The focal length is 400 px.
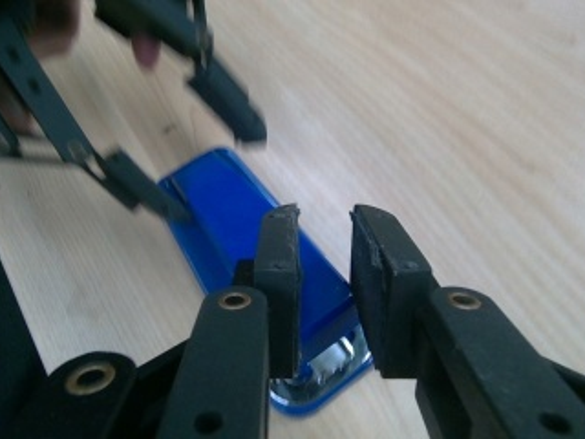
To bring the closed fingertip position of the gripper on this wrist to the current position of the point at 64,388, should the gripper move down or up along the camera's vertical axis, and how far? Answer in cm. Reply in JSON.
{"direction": "down", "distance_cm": 1.7}

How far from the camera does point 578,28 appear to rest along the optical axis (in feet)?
0.83

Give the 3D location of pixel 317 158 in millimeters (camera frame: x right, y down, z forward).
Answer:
(14, -34, 221)

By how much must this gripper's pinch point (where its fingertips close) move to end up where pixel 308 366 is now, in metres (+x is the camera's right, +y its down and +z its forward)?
(-0.003, 0.055, 0.053)

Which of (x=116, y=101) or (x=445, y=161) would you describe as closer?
(x=445, y=161)

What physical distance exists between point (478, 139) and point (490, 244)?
63 millimetres

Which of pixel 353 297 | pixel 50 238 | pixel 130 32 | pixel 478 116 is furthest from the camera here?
pixel 478 116

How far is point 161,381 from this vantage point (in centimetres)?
6.4

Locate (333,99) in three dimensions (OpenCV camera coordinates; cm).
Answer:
(2.5, -7.2, 23.7)

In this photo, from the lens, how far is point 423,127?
0.23 meters

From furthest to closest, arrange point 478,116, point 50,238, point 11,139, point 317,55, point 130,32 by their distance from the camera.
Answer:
point 317,55 → point 478,116 → point 50,238 → point 130,32 → point 11,139

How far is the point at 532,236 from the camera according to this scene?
0.20 m

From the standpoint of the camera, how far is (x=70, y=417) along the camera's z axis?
0.163 ft

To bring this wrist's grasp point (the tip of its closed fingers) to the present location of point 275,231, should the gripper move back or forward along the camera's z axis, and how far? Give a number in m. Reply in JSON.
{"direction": "back", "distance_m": 0.022}

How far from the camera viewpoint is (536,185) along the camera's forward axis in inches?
8.25

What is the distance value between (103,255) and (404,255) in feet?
0.56

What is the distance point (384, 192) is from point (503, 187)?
63mm

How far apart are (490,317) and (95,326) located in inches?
7.04

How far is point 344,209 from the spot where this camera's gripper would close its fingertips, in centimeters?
9.8

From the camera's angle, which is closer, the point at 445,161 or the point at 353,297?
the point at 353,297

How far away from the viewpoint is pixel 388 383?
0.568 ft

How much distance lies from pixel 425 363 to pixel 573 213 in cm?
17.8

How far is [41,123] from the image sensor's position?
13.0cm

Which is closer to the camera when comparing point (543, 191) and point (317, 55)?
point (543, 191)

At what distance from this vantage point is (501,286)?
0.19 m

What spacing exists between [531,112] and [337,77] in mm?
115

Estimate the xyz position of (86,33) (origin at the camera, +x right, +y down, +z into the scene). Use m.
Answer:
(-0.139, -0.126, 0.267)
